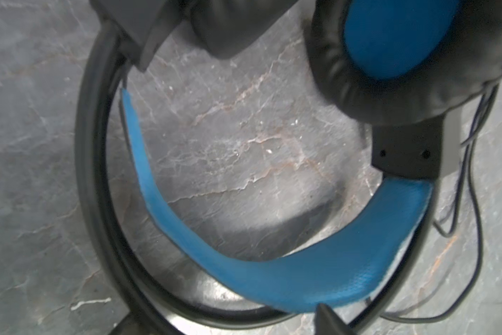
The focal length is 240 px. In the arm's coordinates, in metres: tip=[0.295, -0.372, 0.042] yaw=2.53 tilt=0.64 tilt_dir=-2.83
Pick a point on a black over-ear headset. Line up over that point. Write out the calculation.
Black over-ear headset: at (491, 10)
Spot straight below the gripper: (202, 283)
Gap right in the picture ≈ 0.074 m
Gap up in the picture ≈ 0.105 m
Picture right, in the arm's axes = (cos(yaw), sin(yaw)) = (cos(2.53), sin(2.53)) = (-0.819, 0.574)
Picture up, in the arm's axes = (-sin(yaw), cos(yaw)) = (-0.574, -0.819)
Move = gap right × picture right + gap up × picture up = 0.074 × (-0.819, 0.574) + 0.105 × (-0.574, -0.819) = (-0.121, -0.044) m
Target = tip + move = (0.295, -0.372) + (-0.121, -0.044) = (0.174, -0.416) m
Distance to move = √((-0.121)² + (-0.044)²) = 0.129 m
Lined up before the move (within 0.02 m)? 0.129 ≥ 0.02, so no
